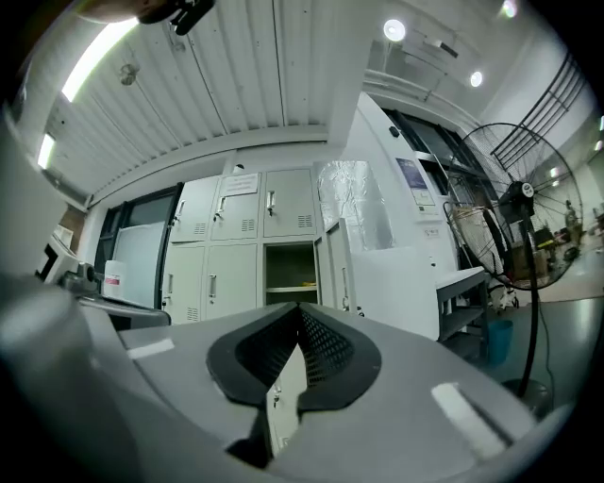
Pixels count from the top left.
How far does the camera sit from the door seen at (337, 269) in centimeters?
46.4 centimetres
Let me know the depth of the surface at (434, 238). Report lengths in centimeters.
111.2 centimetres
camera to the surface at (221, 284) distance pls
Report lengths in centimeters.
60.2 centimetres
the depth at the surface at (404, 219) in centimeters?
117.0 centimetres
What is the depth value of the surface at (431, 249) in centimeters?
108.4 centimetres
